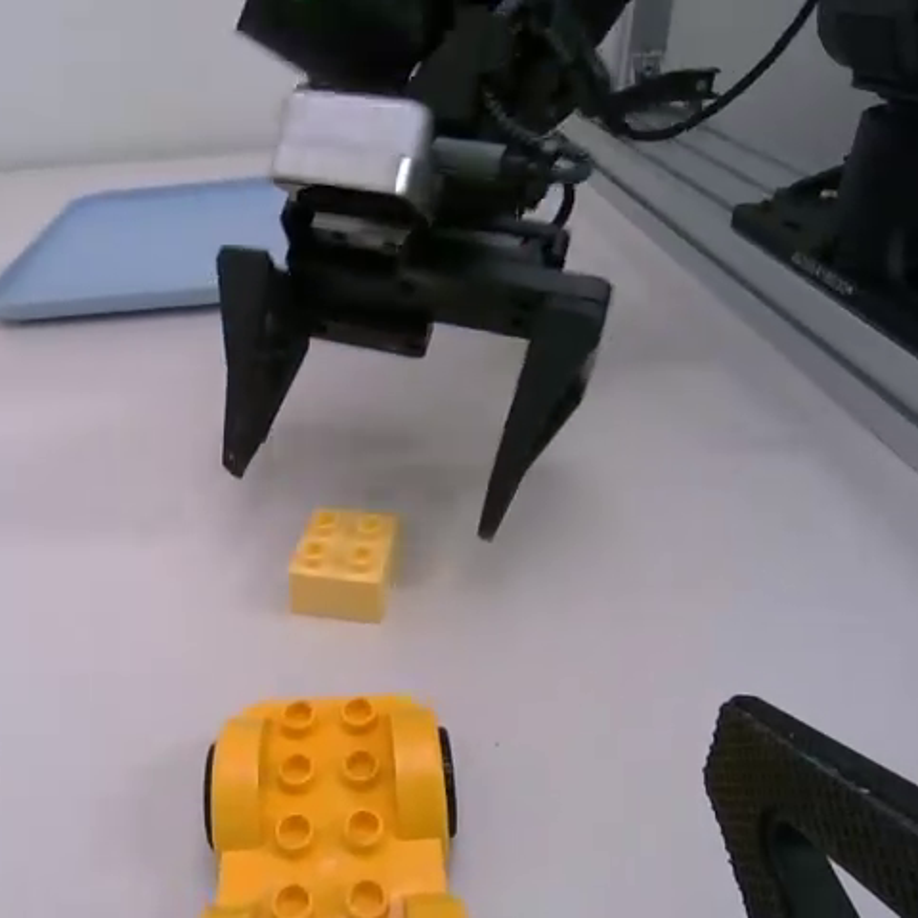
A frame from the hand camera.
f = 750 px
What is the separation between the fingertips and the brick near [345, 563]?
Roughly 15.5 cm.
